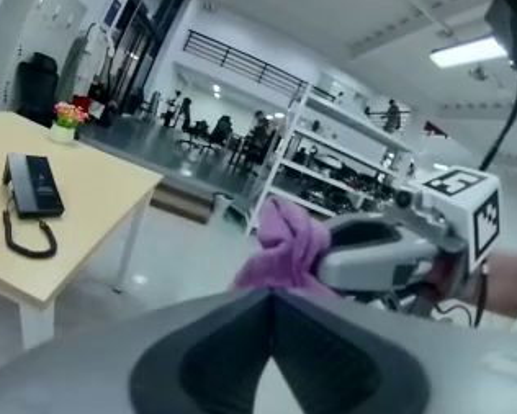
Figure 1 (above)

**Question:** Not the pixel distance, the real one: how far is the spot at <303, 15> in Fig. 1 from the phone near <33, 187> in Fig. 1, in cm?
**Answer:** 326

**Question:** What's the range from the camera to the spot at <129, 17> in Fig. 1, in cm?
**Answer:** 380

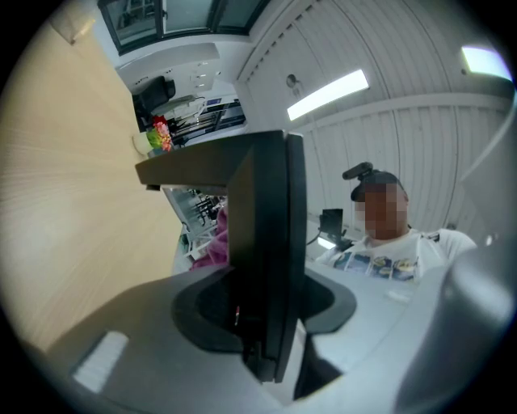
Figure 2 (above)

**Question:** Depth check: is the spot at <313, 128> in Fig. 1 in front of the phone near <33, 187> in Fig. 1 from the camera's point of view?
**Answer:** No.

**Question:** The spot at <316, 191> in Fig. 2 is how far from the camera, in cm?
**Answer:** 231

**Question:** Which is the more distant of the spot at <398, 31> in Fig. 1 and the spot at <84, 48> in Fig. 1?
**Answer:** spot at <84, 48> in Fig. 1

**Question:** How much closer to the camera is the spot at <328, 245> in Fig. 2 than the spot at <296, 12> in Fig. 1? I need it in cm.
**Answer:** 34

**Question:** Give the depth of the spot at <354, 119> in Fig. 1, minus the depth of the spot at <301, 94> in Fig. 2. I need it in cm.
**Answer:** 120

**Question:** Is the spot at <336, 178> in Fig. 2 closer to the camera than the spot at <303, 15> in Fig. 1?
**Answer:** Yes.

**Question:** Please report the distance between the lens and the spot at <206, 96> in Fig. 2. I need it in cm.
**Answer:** 240

